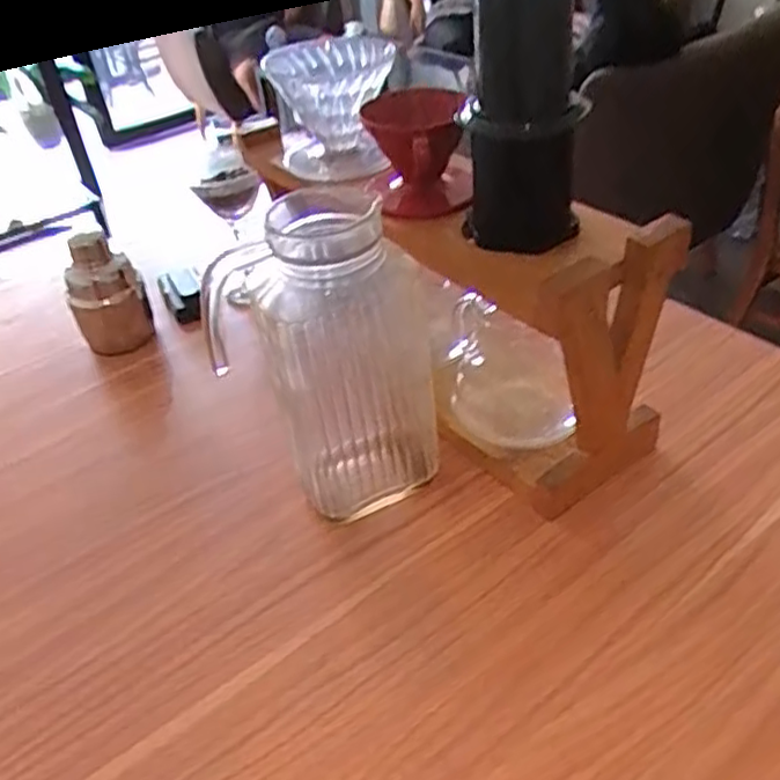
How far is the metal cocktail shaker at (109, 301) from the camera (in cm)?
80.8
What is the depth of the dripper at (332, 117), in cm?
64.5
